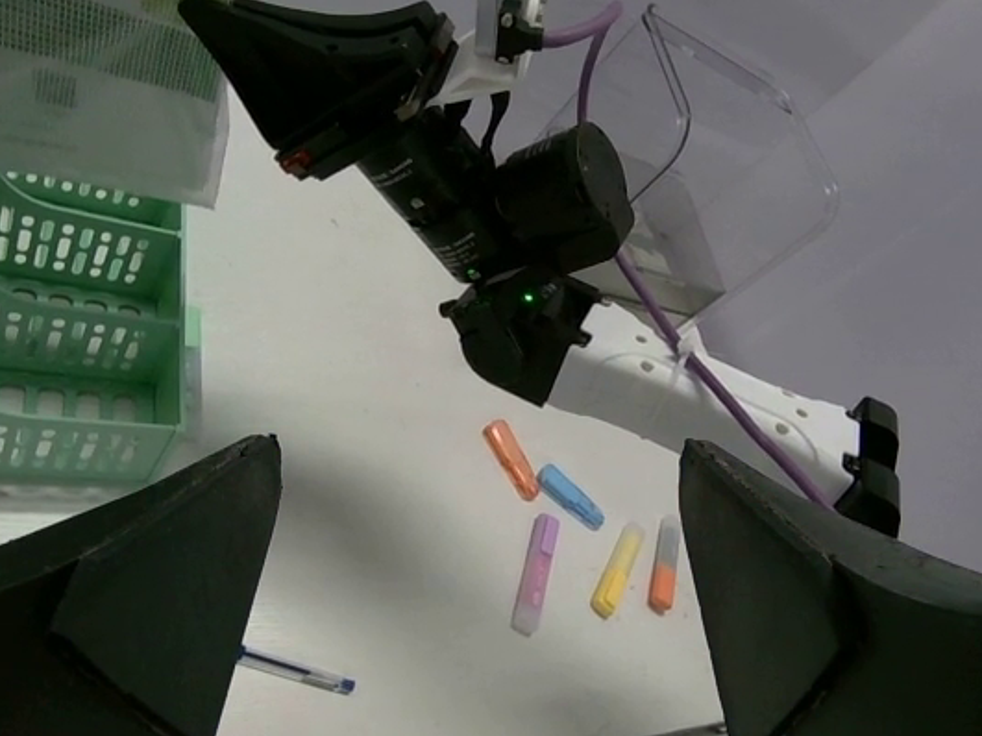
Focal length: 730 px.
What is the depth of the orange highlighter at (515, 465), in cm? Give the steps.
True span ≈ 8.5 cm
Opposite edges: (492, 424), (534, 498)
Span in pixels = √((534 − 492)² + (498 − 424)²) = 85 px
Depth = focal length × true span / span in pixels = 730 × 8.5 / 85 = 73.0 cm
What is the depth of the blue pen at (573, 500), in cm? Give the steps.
True span ≈ 8.2 cm
Opposite edges: (543, 471), (598, 525)
Span in pixels = √((598 − 543)² + (525 − 471)²) = 77 px
Depth = focal length × true span / span in pixels = 730 × 8.2 / 77 = 77.7 cm
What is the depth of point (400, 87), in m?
0.349
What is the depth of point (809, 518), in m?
0.099
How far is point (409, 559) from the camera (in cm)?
60.9
